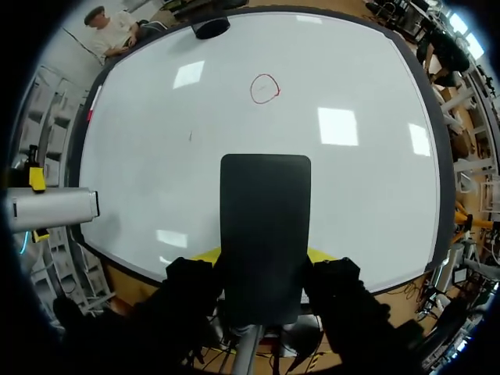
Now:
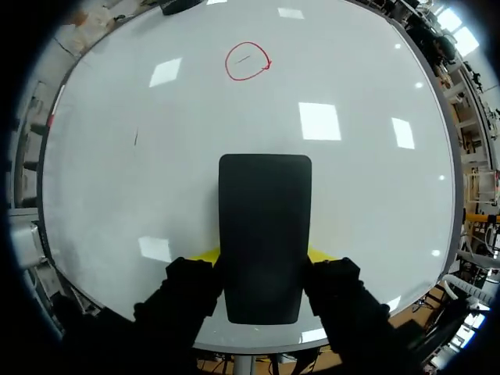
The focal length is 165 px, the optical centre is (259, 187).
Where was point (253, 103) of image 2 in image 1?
[268, 119]
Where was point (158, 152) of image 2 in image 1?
[208, 146]
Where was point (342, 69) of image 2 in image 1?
[330, 92]
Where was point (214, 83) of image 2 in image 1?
[244, 105]
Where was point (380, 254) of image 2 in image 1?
[355, 223]
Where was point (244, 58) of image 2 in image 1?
[263, 86]
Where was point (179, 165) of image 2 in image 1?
[222, 154]
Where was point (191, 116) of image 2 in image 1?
[230, 125]
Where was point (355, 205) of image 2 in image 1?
[332, 183]
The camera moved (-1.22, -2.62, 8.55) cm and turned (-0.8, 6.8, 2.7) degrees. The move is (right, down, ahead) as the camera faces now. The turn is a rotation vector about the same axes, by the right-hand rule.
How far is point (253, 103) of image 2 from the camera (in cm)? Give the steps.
In image 1: (268, 119)
Lens distortion: too large to triangulate
Estimated depth ≈ 12.2 cm
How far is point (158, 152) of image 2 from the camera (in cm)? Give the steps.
In image 1: (208, 146)
Lens distortion: too large to triangulate
Estimated depth ≈ 12.0 cm
